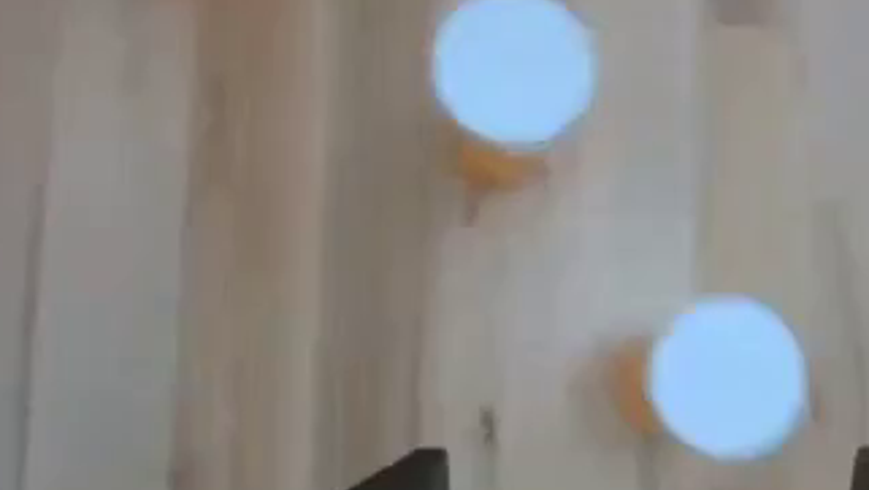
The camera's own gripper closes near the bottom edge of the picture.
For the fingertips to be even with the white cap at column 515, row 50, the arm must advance 0.158 m.
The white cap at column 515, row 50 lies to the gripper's left.
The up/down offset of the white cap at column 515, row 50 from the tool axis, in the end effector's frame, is 0.043 m up.
